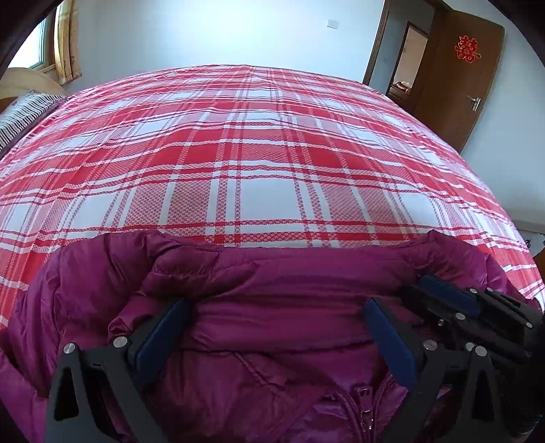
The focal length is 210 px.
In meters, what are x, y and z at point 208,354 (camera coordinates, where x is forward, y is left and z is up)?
(0.083, 0.030, -0.062)

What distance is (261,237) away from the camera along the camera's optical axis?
13.5 cm

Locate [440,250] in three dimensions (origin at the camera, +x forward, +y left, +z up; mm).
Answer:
(124, -127, -20)

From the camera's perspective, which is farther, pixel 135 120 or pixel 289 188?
pixel 135 120

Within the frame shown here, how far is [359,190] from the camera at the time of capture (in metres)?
0.18

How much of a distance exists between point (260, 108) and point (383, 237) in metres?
0.27

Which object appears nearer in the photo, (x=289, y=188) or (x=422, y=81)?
(x=289, y=188)

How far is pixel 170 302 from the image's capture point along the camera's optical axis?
0.09 metres

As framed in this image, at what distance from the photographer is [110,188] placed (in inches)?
6.13

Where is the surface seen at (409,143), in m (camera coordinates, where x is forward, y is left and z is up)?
(0.328, -0.259, 0.154)

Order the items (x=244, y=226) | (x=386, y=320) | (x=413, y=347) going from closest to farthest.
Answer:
(x=413, y=347) < (x=386, y=320) < (x=244, y=226)

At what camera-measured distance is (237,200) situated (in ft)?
0.51

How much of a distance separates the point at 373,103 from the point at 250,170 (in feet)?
1.80

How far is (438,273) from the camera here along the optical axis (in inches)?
4.61

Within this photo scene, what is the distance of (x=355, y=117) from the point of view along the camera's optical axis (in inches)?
14.09

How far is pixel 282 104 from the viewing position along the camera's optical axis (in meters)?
0.34

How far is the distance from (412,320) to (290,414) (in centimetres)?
8.6

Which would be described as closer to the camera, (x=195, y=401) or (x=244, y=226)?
(x=195, y=401)

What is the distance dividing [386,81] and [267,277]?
428.9 centimetres

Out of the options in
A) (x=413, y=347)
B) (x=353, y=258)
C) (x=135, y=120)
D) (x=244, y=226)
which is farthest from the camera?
(x=135, y=120)

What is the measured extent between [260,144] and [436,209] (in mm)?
213

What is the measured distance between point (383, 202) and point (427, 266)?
7.7 centimetres

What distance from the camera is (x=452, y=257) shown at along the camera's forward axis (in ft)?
0.39
